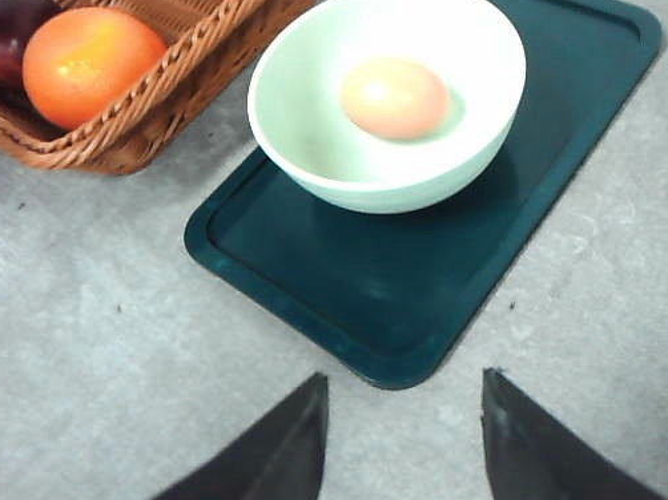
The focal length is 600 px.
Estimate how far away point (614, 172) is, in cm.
31.6
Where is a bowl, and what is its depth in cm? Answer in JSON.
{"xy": [439, 25], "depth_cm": 32.5}
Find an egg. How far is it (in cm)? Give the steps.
Pixel: (395, 99)
Edges: (341, 98), (449, 98)
Span in pixels = 449 - 341 = 108 px
Physical span ≈ 5.8 cm
Depth = focal length · physical span / span in pixels = 600 · 5.8 / 108 = 32.2 cm
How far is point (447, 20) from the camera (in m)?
0.321
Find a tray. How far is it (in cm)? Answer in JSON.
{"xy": [383, 289], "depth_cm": 29.9}
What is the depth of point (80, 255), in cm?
34.3
